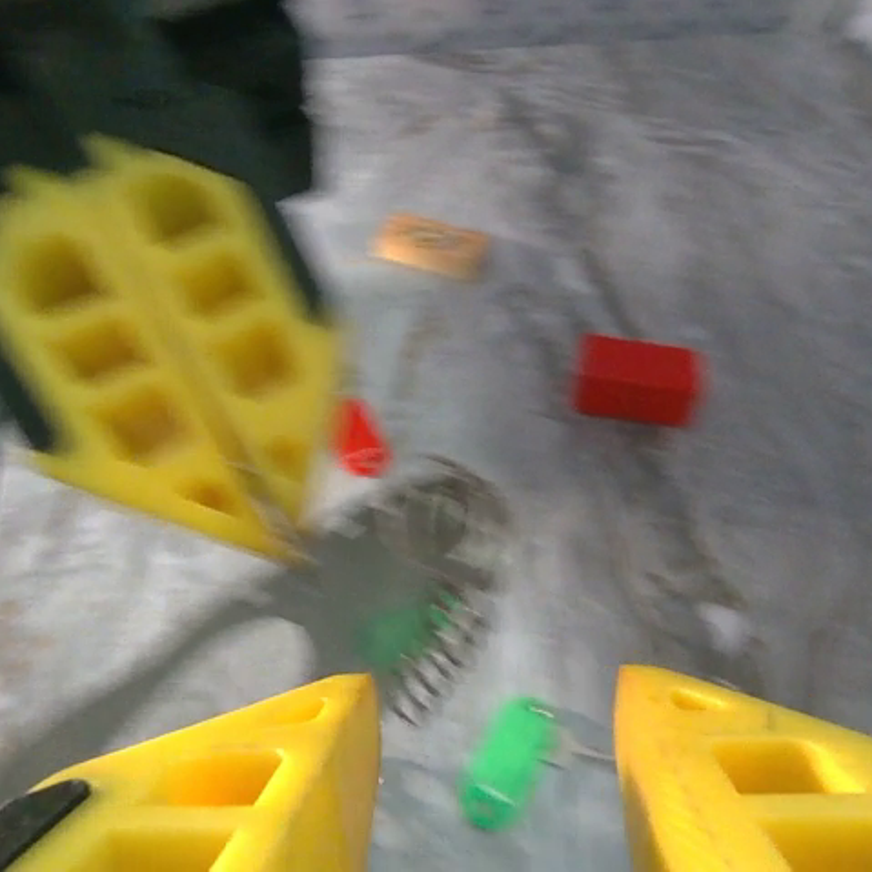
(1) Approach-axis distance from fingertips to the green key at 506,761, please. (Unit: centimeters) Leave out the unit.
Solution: 11.3
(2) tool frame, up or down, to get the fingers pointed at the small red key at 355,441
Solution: down
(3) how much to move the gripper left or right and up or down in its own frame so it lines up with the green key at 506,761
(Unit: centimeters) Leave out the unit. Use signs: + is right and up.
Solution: 0.5, -14.5
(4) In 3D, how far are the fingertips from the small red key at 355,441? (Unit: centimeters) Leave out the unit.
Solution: 25.3
